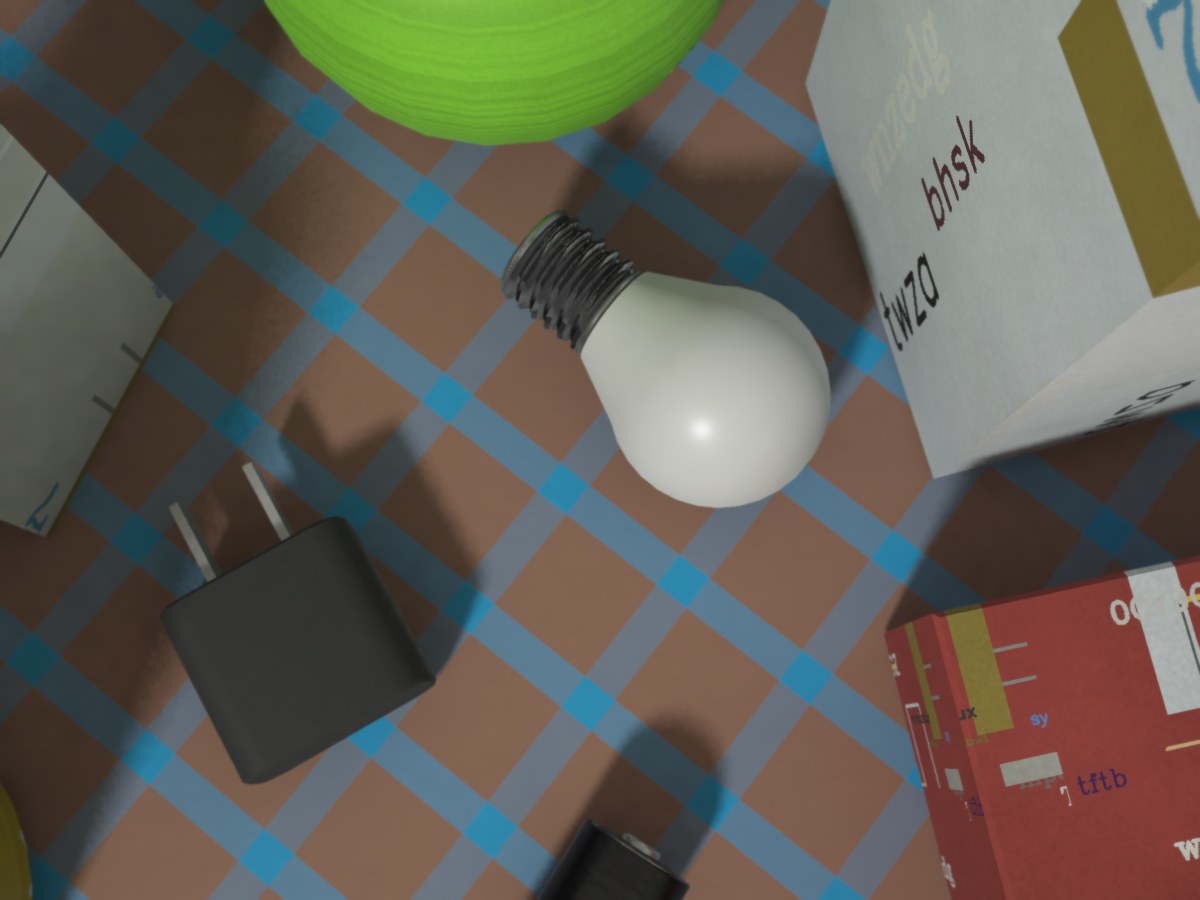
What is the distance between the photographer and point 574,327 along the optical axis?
0.710 feet

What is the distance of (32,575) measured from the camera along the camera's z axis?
0.755ft

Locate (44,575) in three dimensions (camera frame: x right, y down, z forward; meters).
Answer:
(-0.090, 0.020, 0.230)

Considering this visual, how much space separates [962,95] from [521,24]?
0.193 feet

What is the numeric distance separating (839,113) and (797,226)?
0.021 meters

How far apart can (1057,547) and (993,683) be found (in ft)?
0.156

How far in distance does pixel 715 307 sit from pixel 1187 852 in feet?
0.319

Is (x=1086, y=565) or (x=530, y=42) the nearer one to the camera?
(x=530, y=42)

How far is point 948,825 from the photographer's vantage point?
210mm

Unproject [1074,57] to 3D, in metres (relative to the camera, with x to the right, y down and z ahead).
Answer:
(0.048, -0.039, 0.143)

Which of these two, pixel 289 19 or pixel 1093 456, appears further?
pixel 1093 456

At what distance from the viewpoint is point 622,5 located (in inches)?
7.62

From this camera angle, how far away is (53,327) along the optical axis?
0.202 meters

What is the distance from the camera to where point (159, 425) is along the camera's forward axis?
0.772 ft

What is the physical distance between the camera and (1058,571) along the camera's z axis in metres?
0.230

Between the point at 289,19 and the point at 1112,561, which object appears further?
the point at 1112,561

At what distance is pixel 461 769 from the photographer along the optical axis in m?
0.224

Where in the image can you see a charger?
(292, 642)
